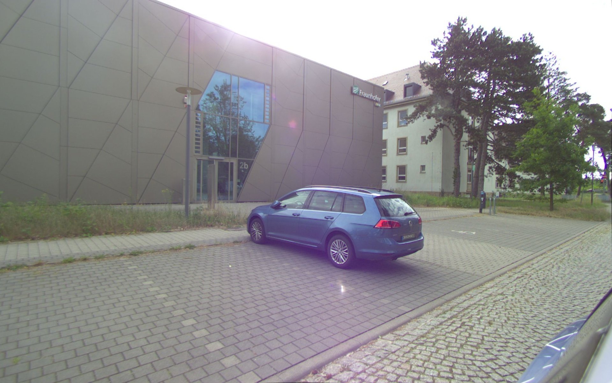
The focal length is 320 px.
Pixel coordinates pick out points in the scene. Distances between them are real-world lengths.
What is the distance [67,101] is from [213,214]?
895 cm

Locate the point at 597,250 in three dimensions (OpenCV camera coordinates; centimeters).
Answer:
(757, 155, 810)

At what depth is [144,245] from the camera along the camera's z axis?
6915mm

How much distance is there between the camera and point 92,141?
1423cm

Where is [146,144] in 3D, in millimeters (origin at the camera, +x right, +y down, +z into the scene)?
(-7717, -2087, 15706)

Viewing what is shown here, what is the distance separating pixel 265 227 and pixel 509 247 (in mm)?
6518

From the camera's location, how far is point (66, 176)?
44.7 feet

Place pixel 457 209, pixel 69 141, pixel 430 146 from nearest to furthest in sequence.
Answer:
1. pixel 69 141
2. pixel 457 209
3. pixel 430 146

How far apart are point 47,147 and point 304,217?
1268cm

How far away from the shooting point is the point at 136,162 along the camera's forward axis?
50.6 ft

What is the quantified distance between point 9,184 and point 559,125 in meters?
29.2

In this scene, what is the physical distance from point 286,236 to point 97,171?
11667mm

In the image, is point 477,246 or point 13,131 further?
point 13,131

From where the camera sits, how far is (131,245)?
6.85 meters

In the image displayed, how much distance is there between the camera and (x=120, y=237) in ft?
25.2

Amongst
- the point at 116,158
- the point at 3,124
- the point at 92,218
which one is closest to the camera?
the point at 92,218

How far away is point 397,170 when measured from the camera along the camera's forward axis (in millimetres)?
41022

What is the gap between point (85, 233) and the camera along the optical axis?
7701 mm

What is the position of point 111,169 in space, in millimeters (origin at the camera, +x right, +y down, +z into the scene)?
(-8857, -814, 14706)

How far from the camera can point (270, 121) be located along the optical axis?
2054 cm

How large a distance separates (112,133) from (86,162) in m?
1.66

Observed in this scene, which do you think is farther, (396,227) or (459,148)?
(459,148)

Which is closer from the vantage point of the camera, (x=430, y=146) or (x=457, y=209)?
(x=457, y=209)
